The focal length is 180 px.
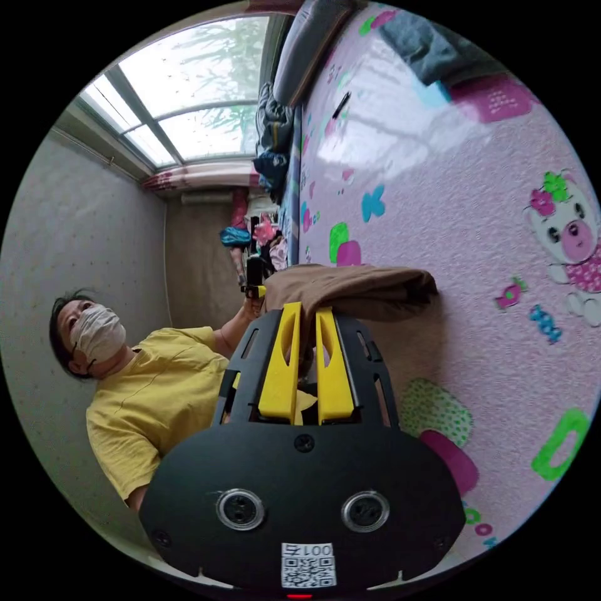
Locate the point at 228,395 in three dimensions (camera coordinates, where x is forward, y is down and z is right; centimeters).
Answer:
(6.4, 3.7, -3.1)

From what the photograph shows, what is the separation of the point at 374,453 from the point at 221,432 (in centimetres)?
4.9

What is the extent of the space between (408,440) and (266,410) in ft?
0.170

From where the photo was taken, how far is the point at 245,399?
6.2 centimetres

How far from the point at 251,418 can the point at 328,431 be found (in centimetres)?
2.9

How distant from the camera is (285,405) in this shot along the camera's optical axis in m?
0.061

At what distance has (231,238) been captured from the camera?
170.2cm

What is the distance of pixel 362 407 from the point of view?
59 mm

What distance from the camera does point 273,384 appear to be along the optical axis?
6.8 cm

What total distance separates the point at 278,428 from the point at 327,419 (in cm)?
2.0

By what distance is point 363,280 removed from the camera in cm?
10.8

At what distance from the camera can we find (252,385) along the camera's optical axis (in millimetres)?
67

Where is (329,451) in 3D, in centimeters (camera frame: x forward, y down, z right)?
(4.2, 4.3, 0.8)

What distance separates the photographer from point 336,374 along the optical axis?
0.072 metres

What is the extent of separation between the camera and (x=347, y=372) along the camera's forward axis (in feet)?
0.237

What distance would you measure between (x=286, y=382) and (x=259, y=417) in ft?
0.059

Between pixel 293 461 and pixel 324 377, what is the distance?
0.121ft

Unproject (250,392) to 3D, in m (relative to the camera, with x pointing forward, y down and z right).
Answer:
(0.064, 0.034, -0.021)
